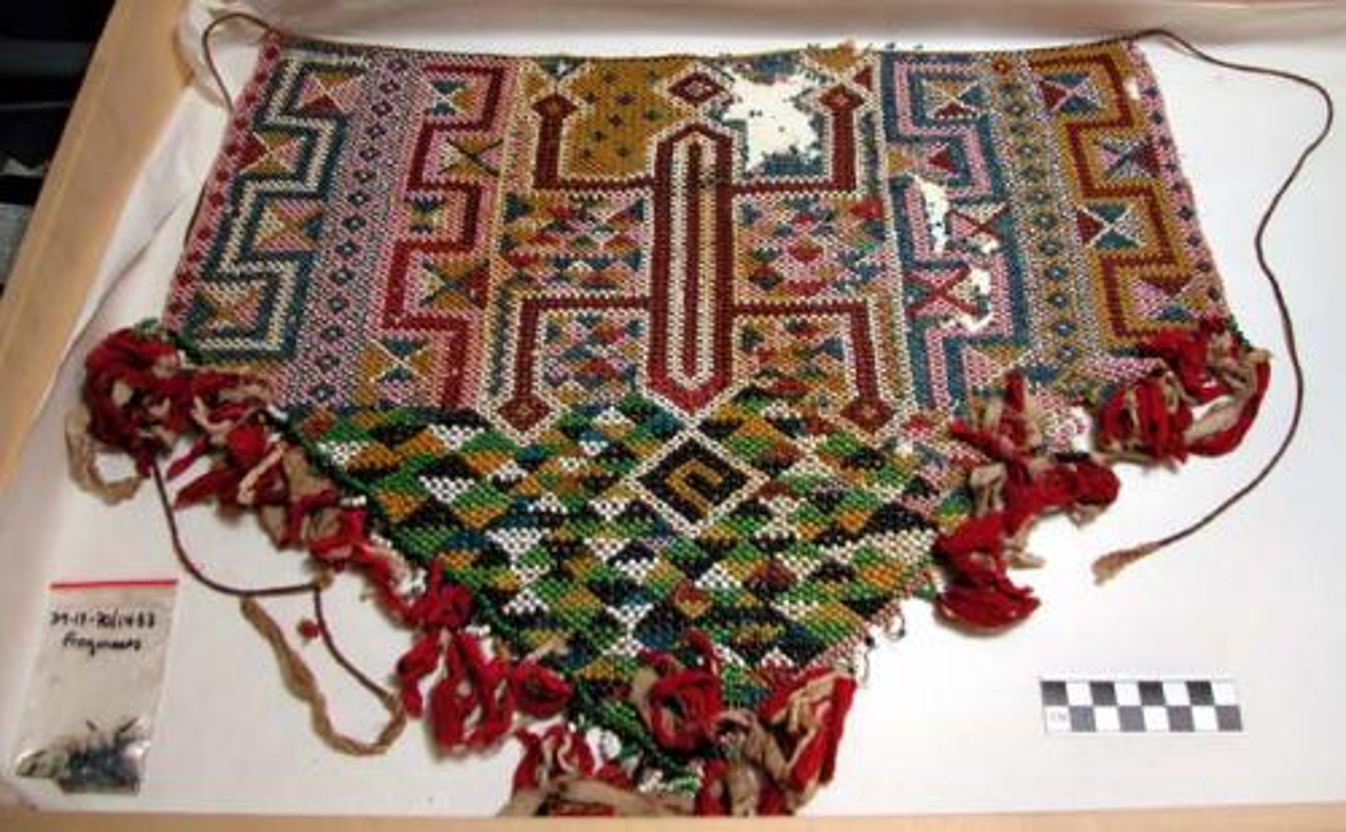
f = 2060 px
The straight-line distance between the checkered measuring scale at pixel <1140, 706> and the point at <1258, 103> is thirty-six centimetres.
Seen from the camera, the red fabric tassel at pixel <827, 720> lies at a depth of eighty-four centimetres.
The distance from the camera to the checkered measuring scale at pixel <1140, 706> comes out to eighty-five centimetres.
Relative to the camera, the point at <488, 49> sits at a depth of one hundred eight centimetres.
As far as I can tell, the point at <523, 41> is one hundred eight centimetres from the camera.
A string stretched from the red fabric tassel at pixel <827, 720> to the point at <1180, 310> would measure twenty-seven centimetres.
